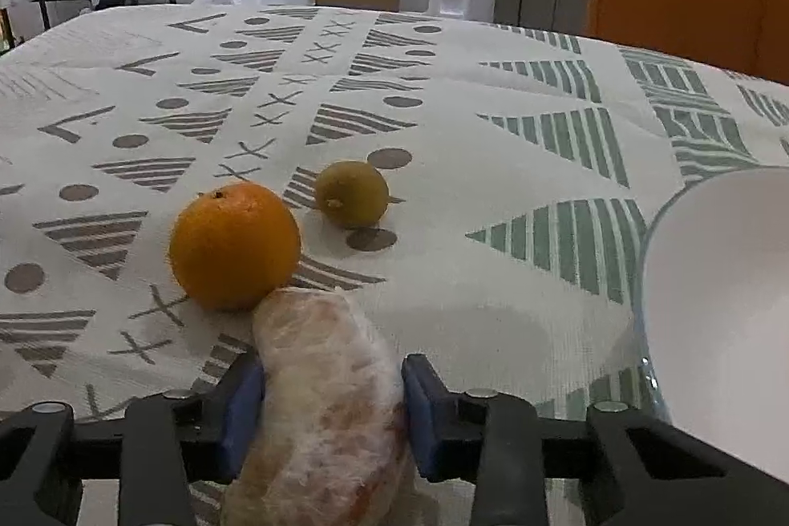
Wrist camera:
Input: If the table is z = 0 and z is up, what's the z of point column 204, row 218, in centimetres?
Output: 3.0
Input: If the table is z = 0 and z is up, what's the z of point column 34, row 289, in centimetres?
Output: 0.0
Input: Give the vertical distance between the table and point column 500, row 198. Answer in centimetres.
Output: 0.0
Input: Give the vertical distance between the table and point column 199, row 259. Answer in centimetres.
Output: 2.2
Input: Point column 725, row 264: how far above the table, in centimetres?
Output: 1.9
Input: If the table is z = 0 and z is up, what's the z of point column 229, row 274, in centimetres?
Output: 1.8
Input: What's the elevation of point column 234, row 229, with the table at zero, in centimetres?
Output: 2.9
